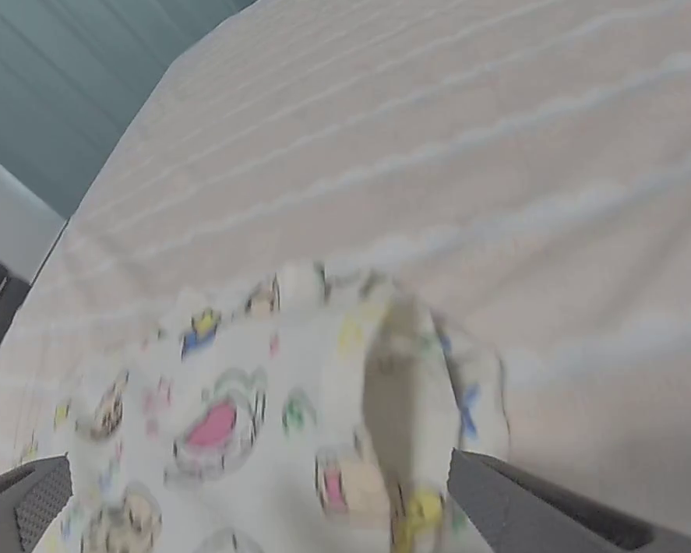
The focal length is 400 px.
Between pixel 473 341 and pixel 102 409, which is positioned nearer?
pixel 473 341

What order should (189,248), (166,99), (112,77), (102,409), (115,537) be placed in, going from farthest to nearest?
(112,77) → (166,99) → (189,248) → (102,409) → (115,537)

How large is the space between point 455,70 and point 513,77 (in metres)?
0.056

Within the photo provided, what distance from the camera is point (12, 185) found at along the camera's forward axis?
164.4 centimetres

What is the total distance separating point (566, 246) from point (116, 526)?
0.246 metres

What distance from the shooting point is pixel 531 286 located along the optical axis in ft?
0.594

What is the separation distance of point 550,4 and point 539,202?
0.229 metres

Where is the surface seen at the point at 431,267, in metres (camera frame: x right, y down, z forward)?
(0.045, -0.004, 0.212)

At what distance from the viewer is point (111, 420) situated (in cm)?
19.4

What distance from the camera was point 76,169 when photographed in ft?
5.542

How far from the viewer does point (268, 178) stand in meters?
0.344

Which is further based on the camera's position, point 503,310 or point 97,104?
point 97,104

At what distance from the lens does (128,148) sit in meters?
0.714

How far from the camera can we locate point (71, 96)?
1.393m

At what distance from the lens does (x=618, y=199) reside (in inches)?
7.12

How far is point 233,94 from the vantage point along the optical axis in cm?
54.8

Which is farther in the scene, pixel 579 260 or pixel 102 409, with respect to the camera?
pixel 102 409

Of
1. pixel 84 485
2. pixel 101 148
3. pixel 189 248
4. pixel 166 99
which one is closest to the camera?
pixel 84 485

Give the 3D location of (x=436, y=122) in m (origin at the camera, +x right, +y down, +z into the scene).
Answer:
(0.067, -0.107, 0.279)

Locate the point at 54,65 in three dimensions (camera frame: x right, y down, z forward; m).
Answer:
(-1.173, -0.900, 1.264)

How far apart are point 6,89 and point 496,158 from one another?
2039 millimetres

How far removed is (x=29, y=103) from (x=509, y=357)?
6.761 feet

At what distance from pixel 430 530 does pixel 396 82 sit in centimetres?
33.0
